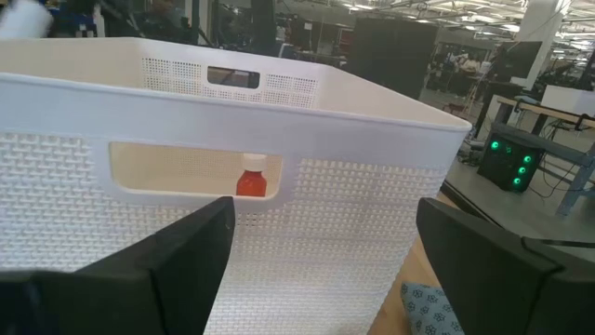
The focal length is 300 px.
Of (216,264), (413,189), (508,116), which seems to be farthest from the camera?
(508,116)

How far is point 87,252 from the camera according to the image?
0.138 metres

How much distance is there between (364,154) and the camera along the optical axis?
0.431 ft

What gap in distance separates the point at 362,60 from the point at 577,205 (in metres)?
3.067

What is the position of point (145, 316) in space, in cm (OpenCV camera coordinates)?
(-3.1, 3.0, 6.0)

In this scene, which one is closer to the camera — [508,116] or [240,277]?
[240,277]

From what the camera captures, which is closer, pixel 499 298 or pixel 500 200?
pixel 499 298

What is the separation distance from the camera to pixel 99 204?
0.128 metres

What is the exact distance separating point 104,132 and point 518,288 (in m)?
0.133

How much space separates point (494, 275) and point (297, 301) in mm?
138

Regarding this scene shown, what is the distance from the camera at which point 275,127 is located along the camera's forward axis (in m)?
0.125

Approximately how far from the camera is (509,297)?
6.4cm

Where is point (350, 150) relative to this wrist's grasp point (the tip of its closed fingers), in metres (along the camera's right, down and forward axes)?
(0.012, -0.026, 0.021)

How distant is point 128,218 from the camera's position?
0.130 m

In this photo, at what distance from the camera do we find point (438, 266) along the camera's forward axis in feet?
0.300

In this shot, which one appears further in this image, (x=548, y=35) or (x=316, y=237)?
(x=548, y=35)

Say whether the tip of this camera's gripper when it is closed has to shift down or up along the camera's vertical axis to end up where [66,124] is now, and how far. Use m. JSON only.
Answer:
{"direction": "up", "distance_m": 0.034}

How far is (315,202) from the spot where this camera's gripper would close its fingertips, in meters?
0.038

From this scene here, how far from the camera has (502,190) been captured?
2750mm

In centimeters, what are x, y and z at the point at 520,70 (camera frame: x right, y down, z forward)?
(248.0, -108.1, 332.5)

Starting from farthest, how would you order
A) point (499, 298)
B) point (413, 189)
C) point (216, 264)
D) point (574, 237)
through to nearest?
point (574, 237) > point (413, 189) > point (216, 264) > point (499, 298)

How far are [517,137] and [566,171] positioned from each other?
1.610ft

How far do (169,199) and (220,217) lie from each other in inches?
1.72

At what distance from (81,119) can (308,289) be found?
5.60 inches

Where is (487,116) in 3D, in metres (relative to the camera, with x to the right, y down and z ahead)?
(2.238, -0.597, 3.524)

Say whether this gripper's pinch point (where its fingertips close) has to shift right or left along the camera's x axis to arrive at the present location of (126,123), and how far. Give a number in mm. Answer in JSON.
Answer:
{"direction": "left", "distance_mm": 73}

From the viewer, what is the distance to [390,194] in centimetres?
14.5
